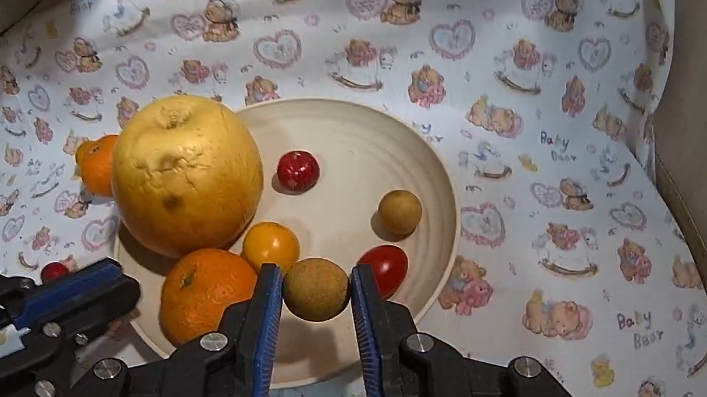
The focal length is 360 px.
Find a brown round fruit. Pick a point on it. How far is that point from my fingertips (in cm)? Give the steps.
Where the fingertips would meet: at (319, 280), depth ≈ 12.9 cm
Brown round fruit: at (399, 213), depth ≈ 18.1 cm
Ahead = object depth - fingertip depth = 18.1 - 12.9 = 5.2 cm
Right of the fingertips ≈ 4.2 cm
Down from the fingertips ≈ -2.0 cm
Straight-line distance = sqrt(ahead^2 + right^2 + down^2) = sqrt(5.2^2 + 4.2^2 + (-2.0)^2) = 7.0 cm
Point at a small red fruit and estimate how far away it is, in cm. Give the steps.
Location: (297, 171)
Edges: (276, 172), (320, 172)
Span in the image = 320 - 276 = 44 px
Actual span ≈ 2.6 cm
Distance = focal length * actual span / span in the image = 360 * 2.6 / 44 = 21.3 cm
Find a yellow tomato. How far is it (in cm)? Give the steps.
Location: (271, 246)
Edges: (242, 247), (299, 247)
Span in the image = 299 - 242 = 57 px
Actual span ≈ 2.8 cm
Distance = focal length * actual span / span in the image = 360 * 2.8 / 57 = 17.7 cm
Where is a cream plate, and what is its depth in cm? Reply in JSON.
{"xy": [445, 197], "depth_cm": 18.3}
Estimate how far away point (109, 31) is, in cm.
23.6
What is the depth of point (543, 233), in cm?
19.1
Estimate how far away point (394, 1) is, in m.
0.219
